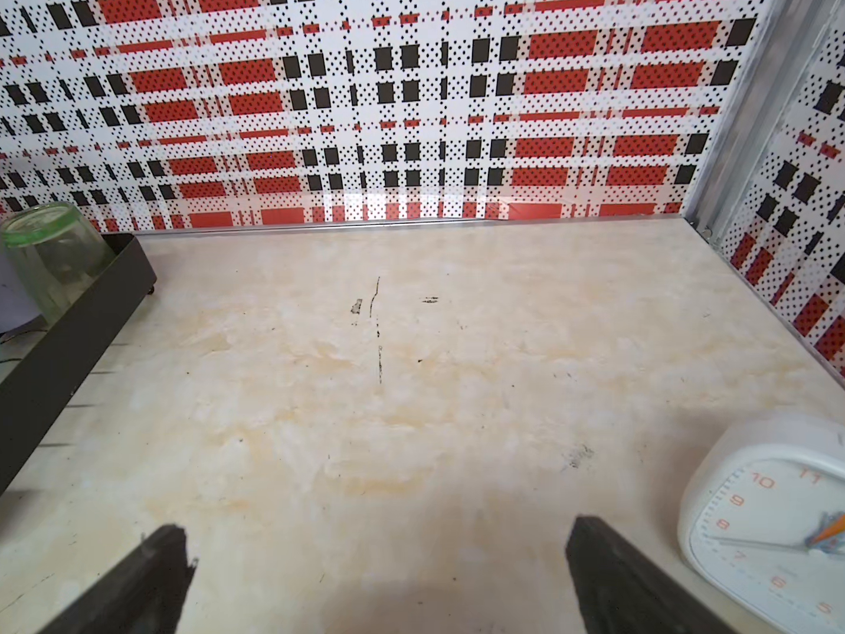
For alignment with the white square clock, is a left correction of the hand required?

no

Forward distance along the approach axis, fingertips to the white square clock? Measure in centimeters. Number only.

6.6

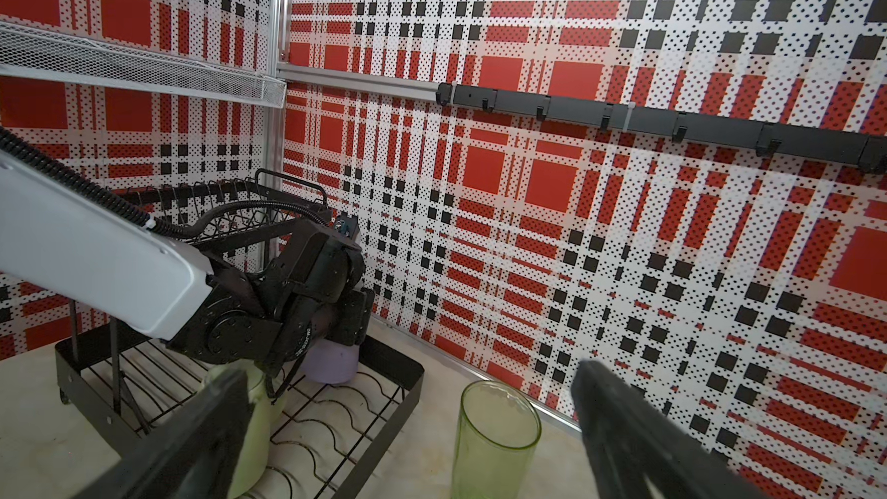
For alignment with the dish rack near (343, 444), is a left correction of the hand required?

yes

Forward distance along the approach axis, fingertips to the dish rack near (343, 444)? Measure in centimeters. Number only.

19.2

